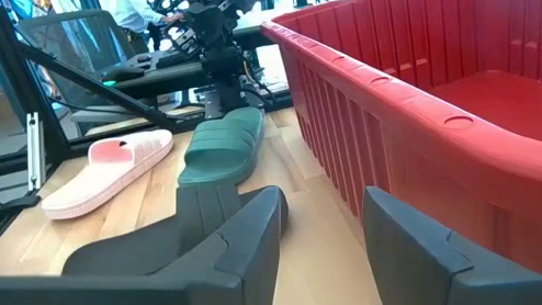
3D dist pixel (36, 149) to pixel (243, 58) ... 41.9 cm.
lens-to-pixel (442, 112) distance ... 14.5 cm.
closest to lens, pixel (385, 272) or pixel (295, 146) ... Pixel (385, 272).
